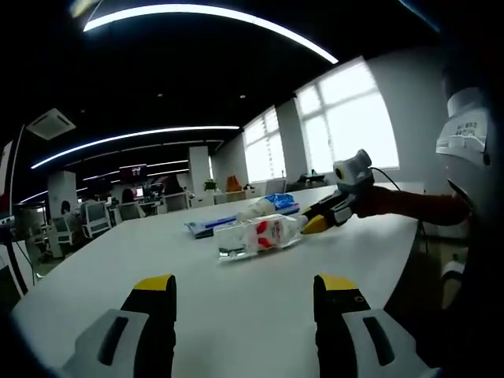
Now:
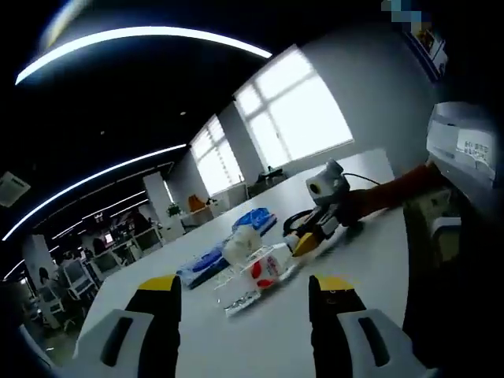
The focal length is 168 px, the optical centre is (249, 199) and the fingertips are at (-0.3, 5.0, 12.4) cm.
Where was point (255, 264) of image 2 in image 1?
[262, 222]
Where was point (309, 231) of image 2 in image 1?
[322, 213]
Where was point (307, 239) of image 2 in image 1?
[317, 221]
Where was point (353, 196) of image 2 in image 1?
[374, 191]
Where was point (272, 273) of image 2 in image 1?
[275, 236]
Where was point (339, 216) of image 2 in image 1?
[354, 208]
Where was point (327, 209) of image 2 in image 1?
[345, 198]
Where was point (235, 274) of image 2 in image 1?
[241, 224]
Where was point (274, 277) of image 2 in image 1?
[275, 241]
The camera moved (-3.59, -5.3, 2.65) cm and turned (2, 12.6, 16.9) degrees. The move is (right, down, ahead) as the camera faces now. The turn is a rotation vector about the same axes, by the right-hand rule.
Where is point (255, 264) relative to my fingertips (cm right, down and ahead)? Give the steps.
Same point in image 1: (262, 222)
Lens distortion: too large to triangulate
Depth ≈ 24.3 cm
Right of the camera ≈ 0.9 cm
Down from the camera ≈ 9.9 cm
Offset = (right, down, depth) − fingertips = (0.9, 9.9, 24.3) − (-0.3, 5.0, 12.4) = (1.2, 4.9, 11.9) cm
Is that point where the fingertips would close? no
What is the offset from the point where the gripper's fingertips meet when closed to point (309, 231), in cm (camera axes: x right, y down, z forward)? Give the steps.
Same point in image 1: (322, 213)
Lens distortion: too large to triangulate
Depth ≈ 30.5 cm
Right of the camera ≈ 11.7 cm
Down from the camera ≈ 6.2 cm
Offset = (right, down, depth) − fingertips = (11.7, 6.2, 30.5) − (-0.3, 5.0, 12.4) = (12.0, 1.2, 18.1) cm
Is that point where the fingertips would close? no
